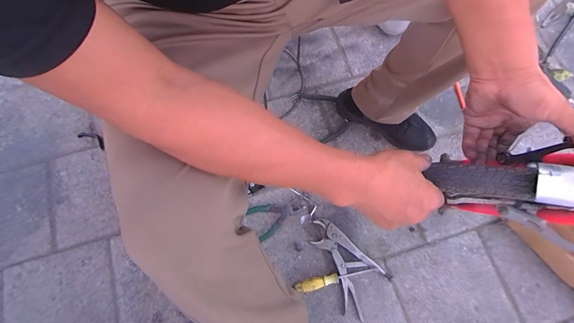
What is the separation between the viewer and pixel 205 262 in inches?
12.45

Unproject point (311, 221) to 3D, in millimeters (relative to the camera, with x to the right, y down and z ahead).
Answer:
(62, 150, 711)

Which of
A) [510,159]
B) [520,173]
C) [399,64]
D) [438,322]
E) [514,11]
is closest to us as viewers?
[514,11]

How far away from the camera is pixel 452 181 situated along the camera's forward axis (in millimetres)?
384

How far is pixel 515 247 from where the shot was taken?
69.2 centimetres

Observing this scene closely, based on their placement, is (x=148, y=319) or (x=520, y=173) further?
(x=148, y=319)

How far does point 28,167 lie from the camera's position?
741mm

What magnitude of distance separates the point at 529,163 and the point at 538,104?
4.45 inches

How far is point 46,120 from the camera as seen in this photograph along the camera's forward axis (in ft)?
2.541

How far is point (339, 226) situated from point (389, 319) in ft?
0.760

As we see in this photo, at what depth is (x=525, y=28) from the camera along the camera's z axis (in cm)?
31.6

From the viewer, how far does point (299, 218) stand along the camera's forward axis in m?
0.710

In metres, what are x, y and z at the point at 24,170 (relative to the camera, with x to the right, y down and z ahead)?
(-0.687, 0.024, 0.740)

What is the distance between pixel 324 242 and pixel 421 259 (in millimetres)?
239

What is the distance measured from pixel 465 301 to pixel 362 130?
0.483 m

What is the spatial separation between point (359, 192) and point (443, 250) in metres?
0.524

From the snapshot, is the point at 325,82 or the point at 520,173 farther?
the point at 325,82

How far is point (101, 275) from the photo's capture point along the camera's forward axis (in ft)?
2.158

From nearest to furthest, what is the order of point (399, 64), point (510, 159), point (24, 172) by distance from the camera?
point (510, 159)
point (399, 64)
point (24, 172)

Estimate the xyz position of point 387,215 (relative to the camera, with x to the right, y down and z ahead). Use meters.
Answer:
(0.120, 0.064, 0.337)

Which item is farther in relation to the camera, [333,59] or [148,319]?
[333,59]

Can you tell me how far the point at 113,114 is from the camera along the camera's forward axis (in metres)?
0.235

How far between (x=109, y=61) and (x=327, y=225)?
599 millimetres
